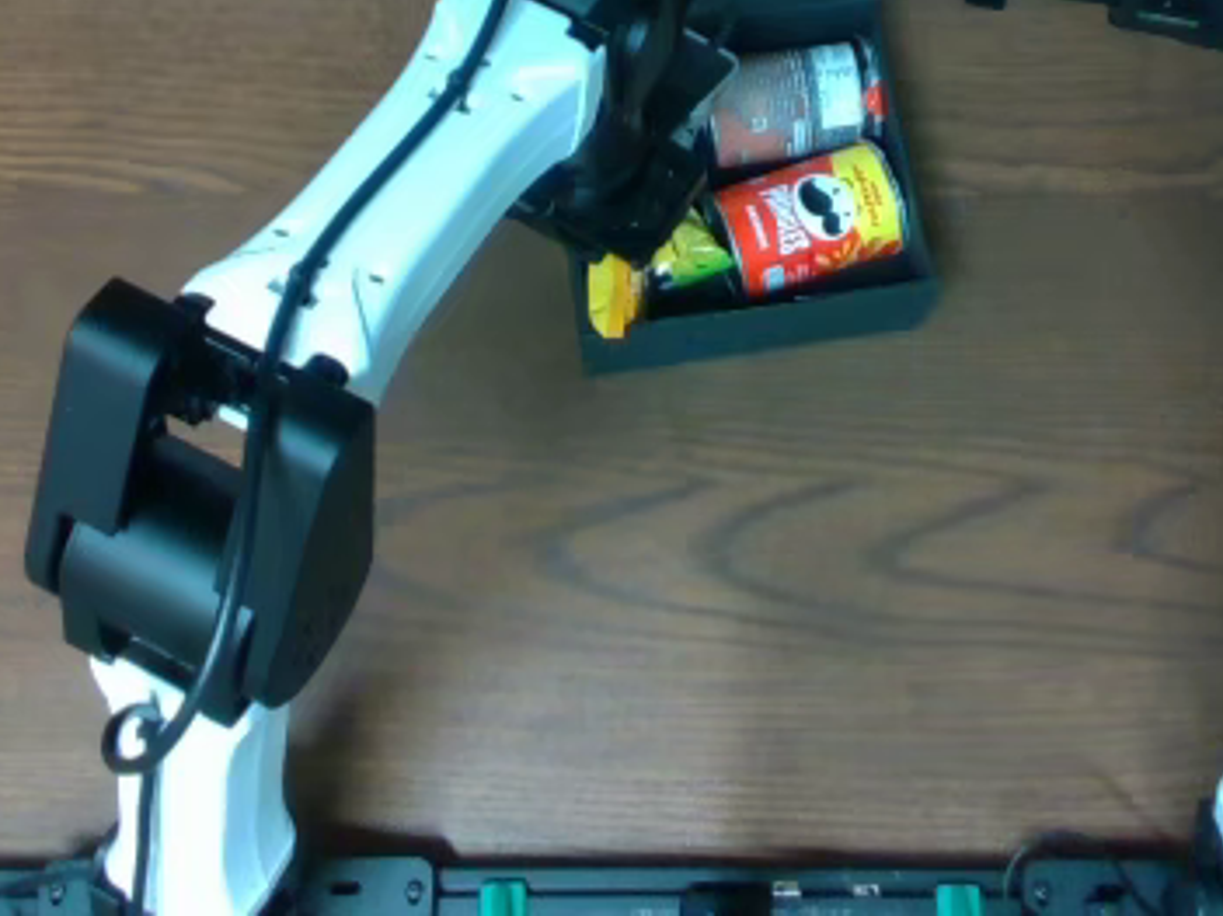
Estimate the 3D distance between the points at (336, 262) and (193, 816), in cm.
23.6
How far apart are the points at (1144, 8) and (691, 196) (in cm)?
22.8
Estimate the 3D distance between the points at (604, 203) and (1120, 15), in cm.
25.9
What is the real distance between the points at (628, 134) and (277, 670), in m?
0.29
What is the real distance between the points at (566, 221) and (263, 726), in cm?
27.5
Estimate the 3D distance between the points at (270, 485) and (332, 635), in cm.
9.5
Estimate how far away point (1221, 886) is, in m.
0.70
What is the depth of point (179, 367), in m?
0.50
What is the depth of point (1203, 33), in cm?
74.5
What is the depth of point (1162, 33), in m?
0.76
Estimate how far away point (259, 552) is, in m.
0.47
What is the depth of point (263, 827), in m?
0.65
